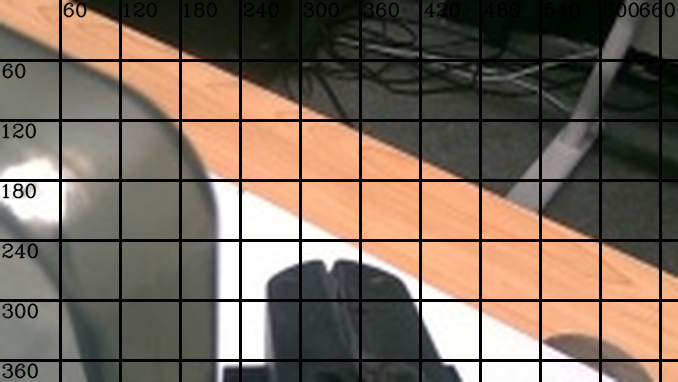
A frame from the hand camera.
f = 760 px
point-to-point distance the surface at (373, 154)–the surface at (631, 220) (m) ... 1.21
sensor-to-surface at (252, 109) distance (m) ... 0.39
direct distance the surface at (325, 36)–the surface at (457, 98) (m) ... 0.34
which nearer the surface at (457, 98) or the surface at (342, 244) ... surface at (342, 244)
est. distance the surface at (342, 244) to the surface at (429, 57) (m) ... 1.57
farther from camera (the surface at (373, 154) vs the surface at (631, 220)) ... surface at (631, 220)
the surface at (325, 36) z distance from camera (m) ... 1.79
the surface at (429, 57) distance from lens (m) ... 1.82
